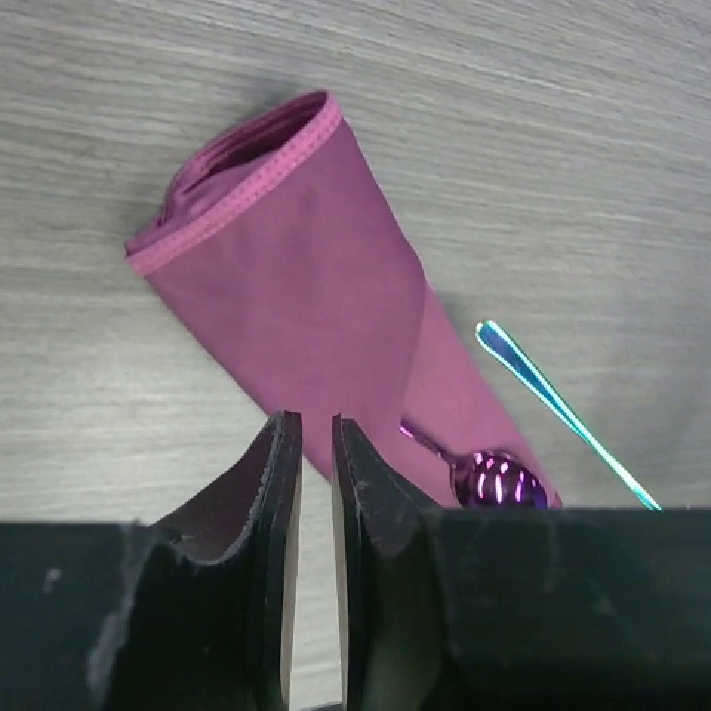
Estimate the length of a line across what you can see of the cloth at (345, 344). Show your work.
True size ≈ 8.8 cm
Opposite edges: (253, 397), (435, 294)
Apparent size = sqrt((435 - 253)^2 + (397 - 294)^2) = 209 px
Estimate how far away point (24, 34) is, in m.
0.18
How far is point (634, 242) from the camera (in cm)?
30.6
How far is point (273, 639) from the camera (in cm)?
8.7
